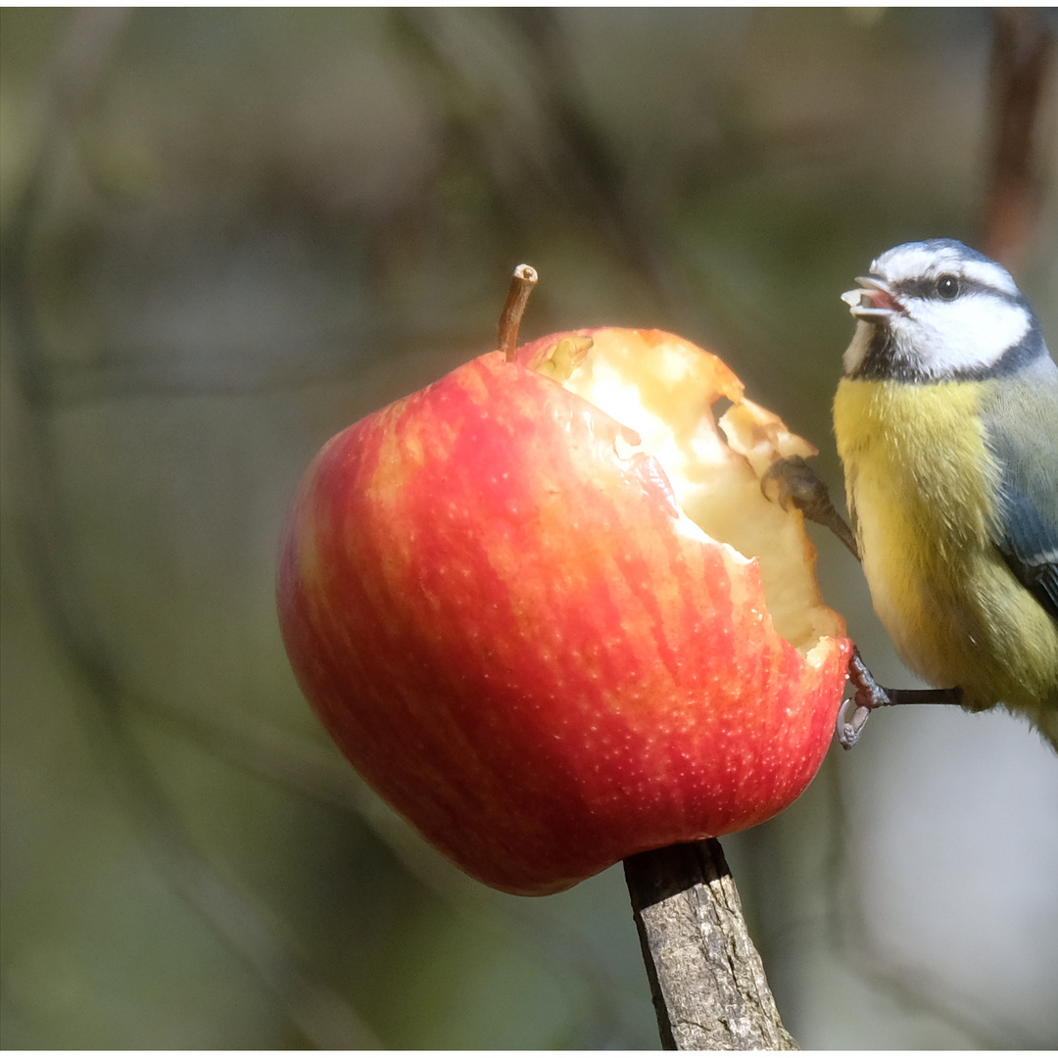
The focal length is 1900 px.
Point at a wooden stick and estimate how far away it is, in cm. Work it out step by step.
Position in the image: (701, 953)
Edges: (659, 849), (739, 1048)
Size in the image = √((739 - 659)² + (1048 - 849)²) = 214 px
Real size ≈ 2.7 cm
Distance from the camera = focal length × real size / size in the image = 1900 × 2.7 / 214 = 24.0 cm
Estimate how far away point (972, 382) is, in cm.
31.4
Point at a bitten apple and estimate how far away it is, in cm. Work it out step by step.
Position in the image: (564, 607)
Edges: (323, 447), (813, 772)
Size in the image = √((813 - 323)² + (772 - 447)²) = 588 px
Real size ≈ 7.2 cm
Distance from the camera = focal length × real size / size in the image = 1900 × 7.2 / 588 = 23.3 cm
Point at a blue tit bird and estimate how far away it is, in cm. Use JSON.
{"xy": [985, 520], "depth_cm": 30.6}
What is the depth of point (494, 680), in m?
0.231
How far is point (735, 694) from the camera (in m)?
0.237
